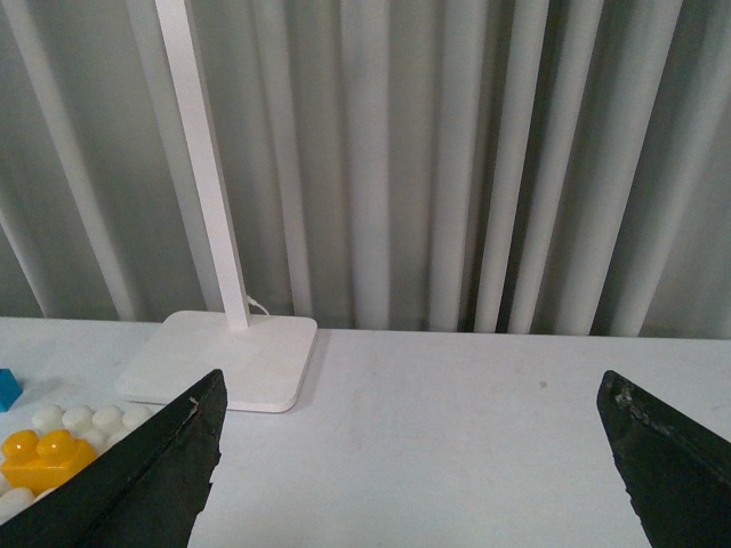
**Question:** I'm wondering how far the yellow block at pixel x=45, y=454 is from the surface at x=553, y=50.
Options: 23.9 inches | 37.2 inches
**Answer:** 23.9 inches

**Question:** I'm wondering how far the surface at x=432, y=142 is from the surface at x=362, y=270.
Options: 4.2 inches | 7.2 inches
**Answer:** 7.2 inches

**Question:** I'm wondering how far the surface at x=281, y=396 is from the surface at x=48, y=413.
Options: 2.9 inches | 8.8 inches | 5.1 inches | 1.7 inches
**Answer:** 8.8 inches

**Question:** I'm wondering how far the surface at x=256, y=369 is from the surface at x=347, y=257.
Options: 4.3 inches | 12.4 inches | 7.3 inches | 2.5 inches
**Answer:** 7.3 inches

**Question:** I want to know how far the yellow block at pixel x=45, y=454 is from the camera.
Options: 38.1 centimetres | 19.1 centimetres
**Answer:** 38.1 centimetres

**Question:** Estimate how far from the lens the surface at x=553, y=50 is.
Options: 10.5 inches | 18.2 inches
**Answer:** 18.2 inches

